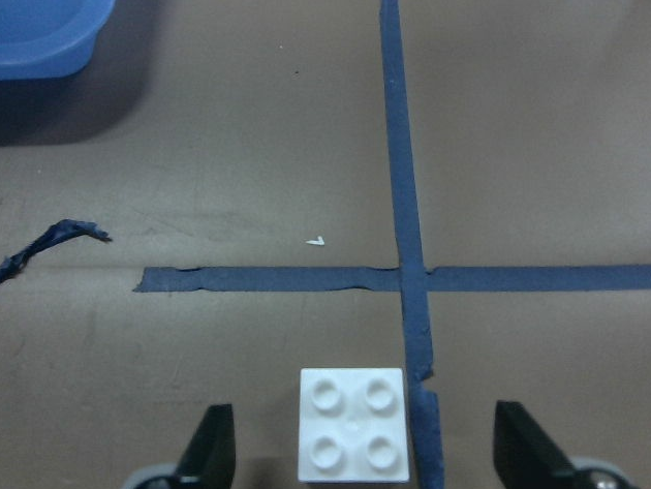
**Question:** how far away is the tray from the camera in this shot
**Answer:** Around 7.7 inches.

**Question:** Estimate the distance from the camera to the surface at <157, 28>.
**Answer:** About 9.7 inches.

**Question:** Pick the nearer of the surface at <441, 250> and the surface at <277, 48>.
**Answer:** The surface at <441, 250> is the nearer one.

